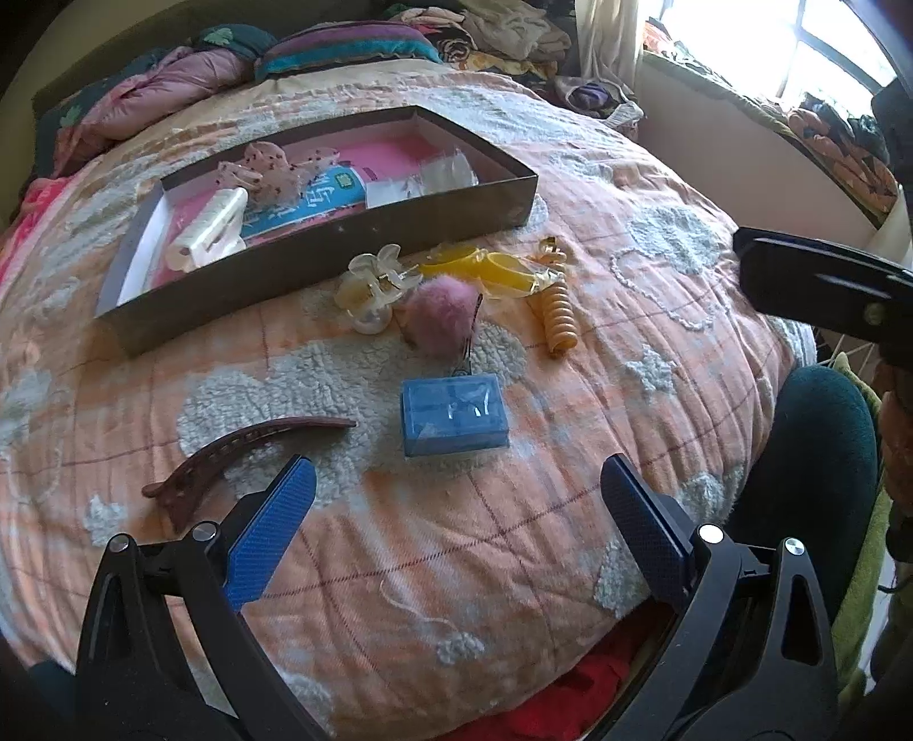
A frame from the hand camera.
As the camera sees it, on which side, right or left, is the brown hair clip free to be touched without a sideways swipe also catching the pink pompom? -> Left
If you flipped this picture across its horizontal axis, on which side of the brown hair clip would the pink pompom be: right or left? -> Right
